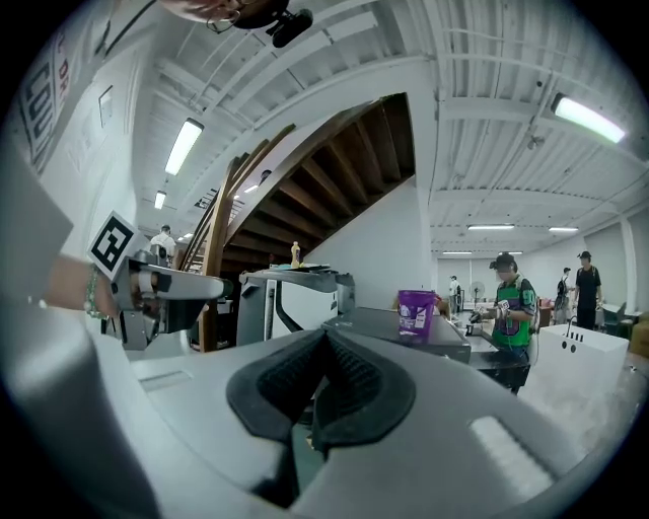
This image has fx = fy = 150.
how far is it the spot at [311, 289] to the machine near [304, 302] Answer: 9 cm.
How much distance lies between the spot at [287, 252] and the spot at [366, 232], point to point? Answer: 117 cm.
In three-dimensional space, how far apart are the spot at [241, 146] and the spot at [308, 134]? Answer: 79 cm.
